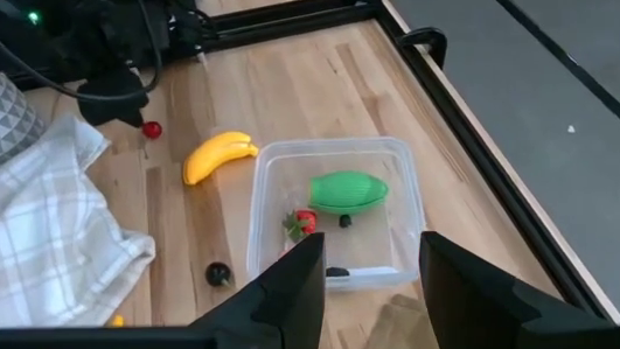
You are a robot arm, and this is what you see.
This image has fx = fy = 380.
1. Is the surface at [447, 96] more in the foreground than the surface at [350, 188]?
no
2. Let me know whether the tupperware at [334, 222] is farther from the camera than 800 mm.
no
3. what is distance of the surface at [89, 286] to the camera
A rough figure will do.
395 mm
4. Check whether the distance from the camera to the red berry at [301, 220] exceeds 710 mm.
no
